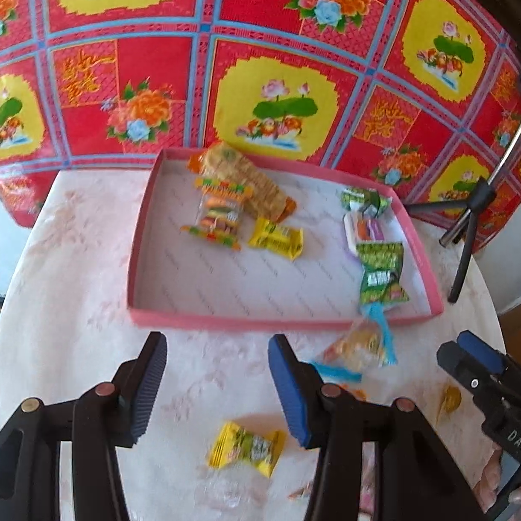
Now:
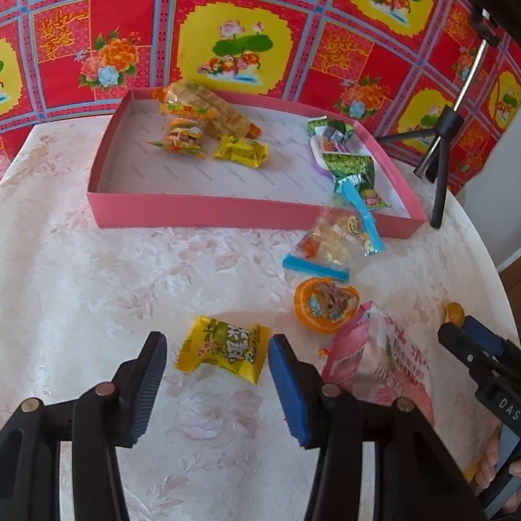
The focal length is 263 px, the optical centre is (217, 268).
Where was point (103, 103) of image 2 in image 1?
[132, 157]
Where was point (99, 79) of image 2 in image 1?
[128, 132]
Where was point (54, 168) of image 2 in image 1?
[83, 240]
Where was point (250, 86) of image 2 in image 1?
[288, 152]
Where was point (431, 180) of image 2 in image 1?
[456, 245]
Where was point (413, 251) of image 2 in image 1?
[426, 335]
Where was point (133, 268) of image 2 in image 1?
[171, 372]
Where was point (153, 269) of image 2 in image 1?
[189, 374]
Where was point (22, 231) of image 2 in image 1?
[56, 315]
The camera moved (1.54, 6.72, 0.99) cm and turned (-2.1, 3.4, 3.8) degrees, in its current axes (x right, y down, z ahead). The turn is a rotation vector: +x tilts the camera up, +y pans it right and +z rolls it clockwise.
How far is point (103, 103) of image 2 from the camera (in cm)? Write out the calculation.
In image 1: (132, 157)
Lens distortion: too large to triangulate
Depth ~ 24.0 cm
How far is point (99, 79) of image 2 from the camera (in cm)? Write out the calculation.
In image 1: (128, 132)
Lens distortion: too large to triangulate
Depth ~ 21.0 cm
